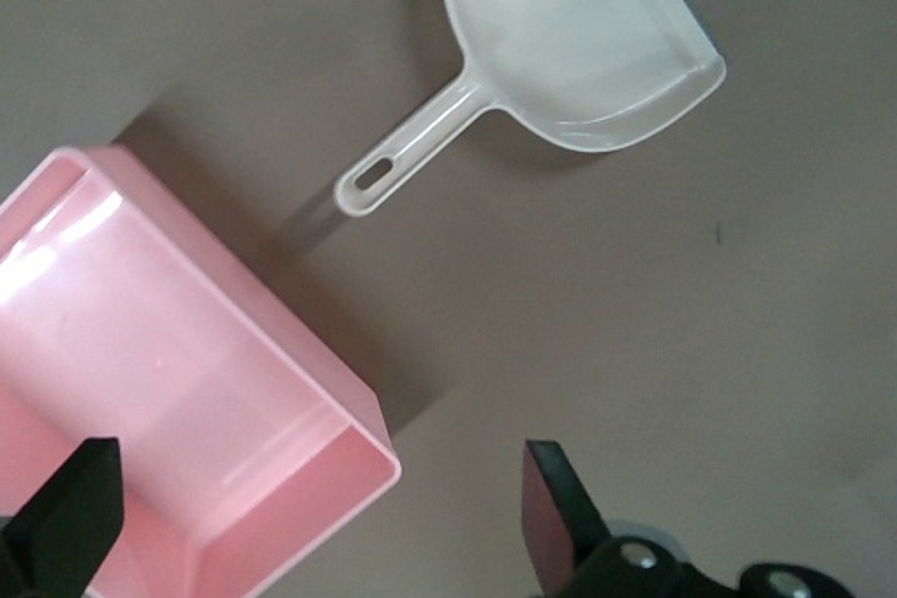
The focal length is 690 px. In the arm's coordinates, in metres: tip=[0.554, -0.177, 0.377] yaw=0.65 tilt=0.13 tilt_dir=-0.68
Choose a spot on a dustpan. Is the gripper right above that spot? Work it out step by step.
Dustpan: pixel (571, 14)
Where the gripper would land: (336, 201)
Offset right in the picture: about 0.179 m
Offset up in the picture: about 0.136 m
Picture right, in the arm's axes = (cos(yaw), sin(yaw)) = (cos(0.65), sin(0.65)) = (0.796, 0.605)
Picture up, in the arm's axes = (-sin(yaw), cos(yaw)) = (-0.605, 0.796)
Move = offset right * picture right + offset up * picture up = 0.179 * (0.796, 0.605) + 0.136 * (-0.605, 0.796) = (0.060, 0.217) m
Goal = tip + move = (0.554, -0.177) + (0.060, 0.217) = (0.614, 0.040) m
Distance to move = sqrt(0.060^2 + 0.217^2) = 0.225 m
Lined up (within 0.02 m)? 0.225 >= 0.02, so no
